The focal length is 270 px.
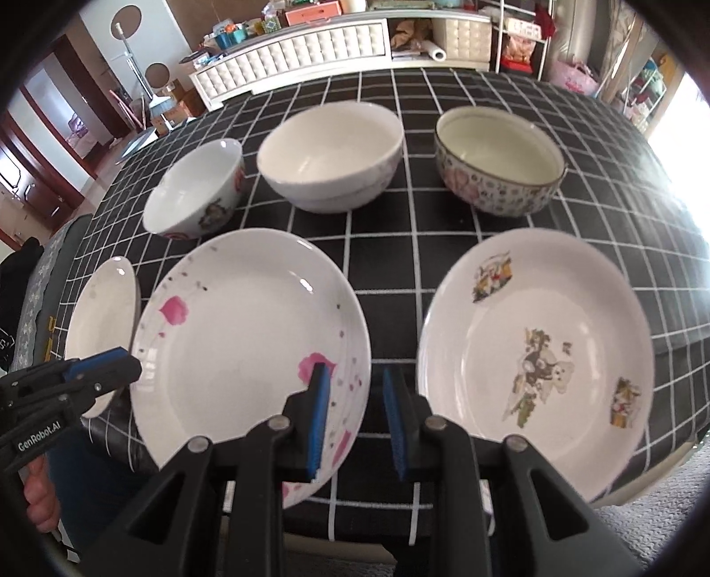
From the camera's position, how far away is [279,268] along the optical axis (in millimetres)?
180

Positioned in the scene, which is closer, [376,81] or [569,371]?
[569,371]

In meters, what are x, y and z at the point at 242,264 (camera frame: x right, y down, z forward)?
(-0.084, -0.027, 0.188)

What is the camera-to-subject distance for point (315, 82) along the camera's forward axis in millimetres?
345

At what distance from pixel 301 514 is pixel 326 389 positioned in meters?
0.114

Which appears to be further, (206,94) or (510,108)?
(206,94)

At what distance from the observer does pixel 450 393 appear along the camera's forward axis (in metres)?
0.138

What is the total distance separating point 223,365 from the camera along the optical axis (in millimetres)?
175

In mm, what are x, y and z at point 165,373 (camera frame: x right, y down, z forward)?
(-153, 59, 172)

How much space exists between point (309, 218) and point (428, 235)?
100 millimetres

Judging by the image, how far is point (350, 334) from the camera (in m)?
0.150

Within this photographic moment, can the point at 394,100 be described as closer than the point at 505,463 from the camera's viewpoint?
No

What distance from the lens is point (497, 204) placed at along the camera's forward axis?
16.0 centimetres

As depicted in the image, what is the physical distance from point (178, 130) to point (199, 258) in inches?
17.71

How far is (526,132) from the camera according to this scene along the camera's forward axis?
0.534 feet

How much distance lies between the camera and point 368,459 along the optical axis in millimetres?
145

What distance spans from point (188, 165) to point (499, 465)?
0.332 metres
